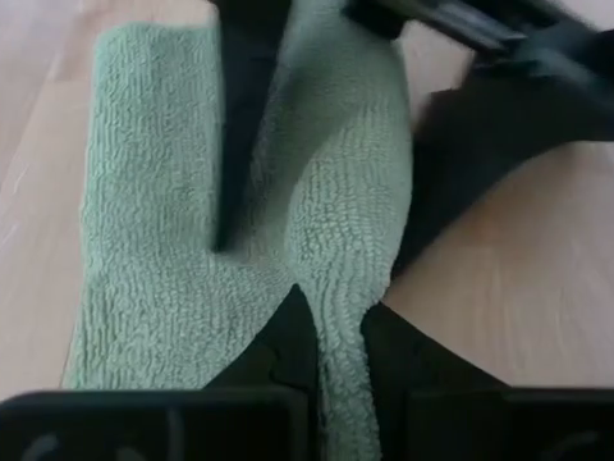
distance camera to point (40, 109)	18 centimeters
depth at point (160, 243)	14 centimeters
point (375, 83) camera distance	14 centimeters
